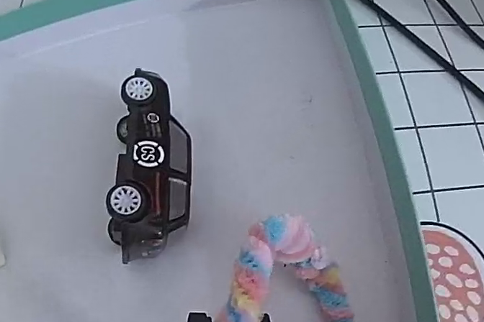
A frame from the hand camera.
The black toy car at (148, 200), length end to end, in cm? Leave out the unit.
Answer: 6.6
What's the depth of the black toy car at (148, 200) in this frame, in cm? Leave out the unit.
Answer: 13.7
